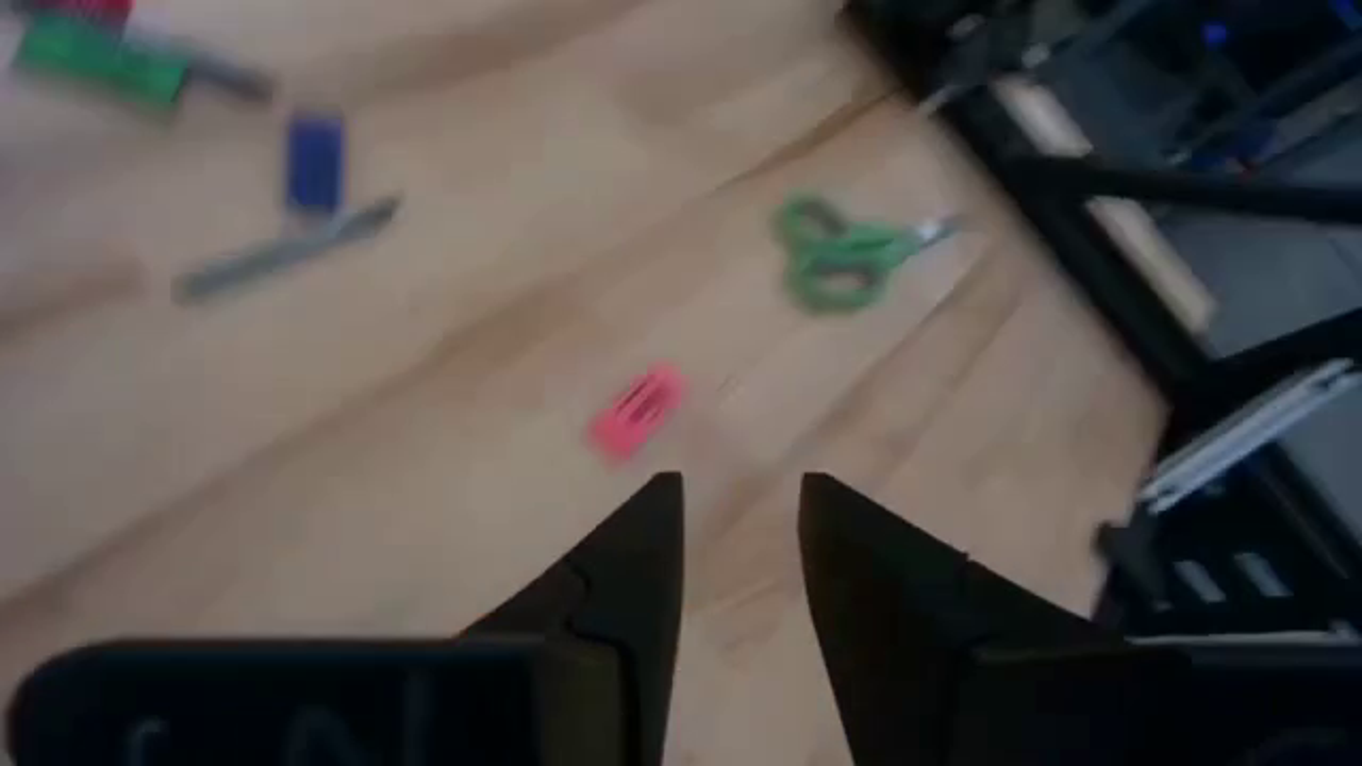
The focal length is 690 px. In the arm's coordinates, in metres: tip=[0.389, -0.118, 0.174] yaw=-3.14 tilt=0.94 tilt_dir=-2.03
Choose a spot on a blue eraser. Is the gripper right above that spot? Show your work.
Blue eraser: at (313, 128)
Where the gripper would land: (457, 633)
Gap right in the picture ≈ -0.091 m
Gap up in the picture ≈ 0.194 m
Picture right, in the arm's axes = (cos(yaw), sin(yaw)) = (cos(-3.14), sin(-3.14)) = (-1.000, -0.002)
Picture up, in the arm's axes = (-sin(yaw), cos(yaw)) = (0.002, -1.000)
Move = gap right × picture right + gap up × picture up = -0.091 × (-1.000, -0.002) + 0.194 × (0.002, -1.000) = (0.091, -0.194) m
Target = tip + move = (0.389, -0.118) + (0.091, -0.194) = (0.480, -0.312) m
Distance to move = √(0.091² + (-0.194)²) = 0.214 m
Lined up (within 0.02 m)? 0.214 ≥ 0.02, so no
